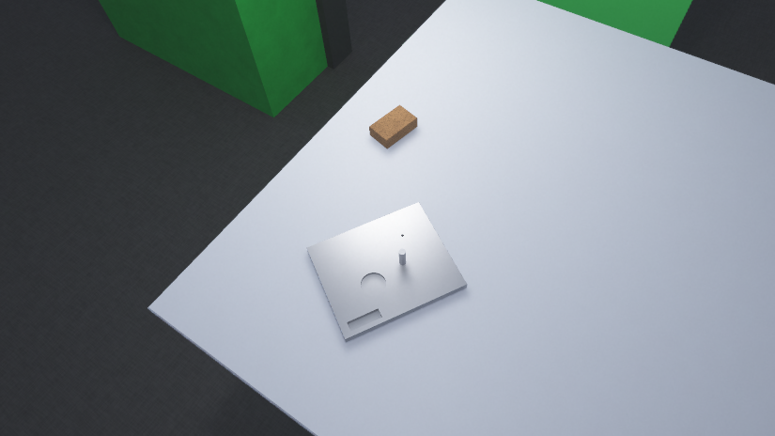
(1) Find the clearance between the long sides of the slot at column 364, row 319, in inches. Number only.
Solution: 0.6
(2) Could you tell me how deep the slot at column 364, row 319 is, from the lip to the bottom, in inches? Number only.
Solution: 0.3
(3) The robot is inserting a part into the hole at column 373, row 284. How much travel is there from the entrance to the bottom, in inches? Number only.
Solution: 0.2
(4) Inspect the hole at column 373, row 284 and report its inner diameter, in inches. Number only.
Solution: 1.6
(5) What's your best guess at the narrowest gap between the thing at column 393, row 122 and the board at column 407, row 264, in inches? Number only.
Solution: 5.6
